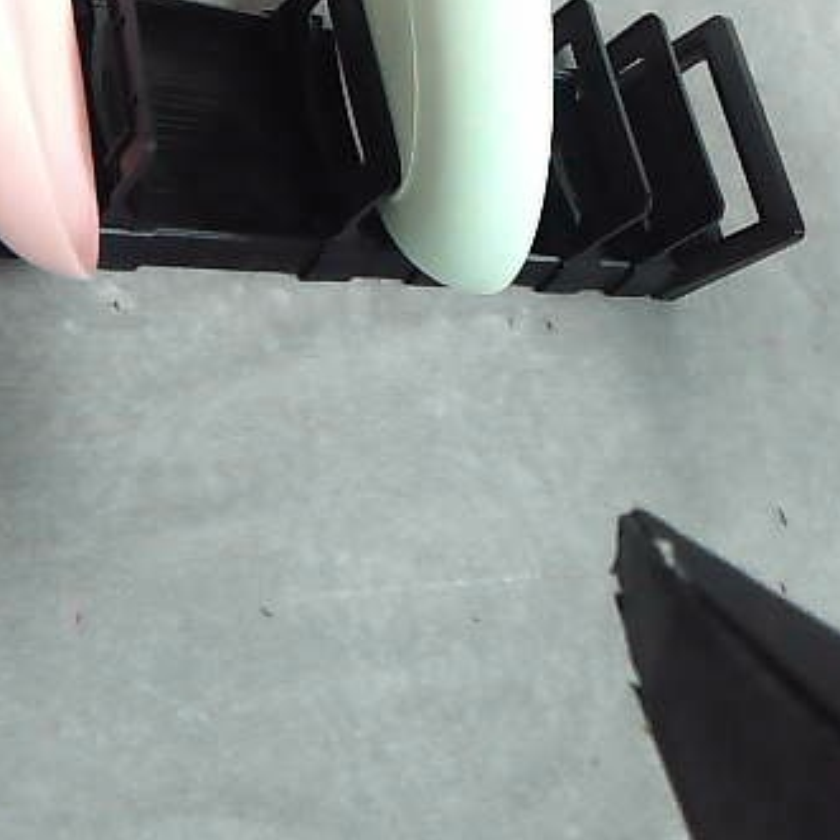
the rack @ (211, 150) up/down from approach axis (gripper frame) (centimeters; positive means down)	4.3
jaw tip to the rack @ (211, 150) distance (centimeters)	34.6
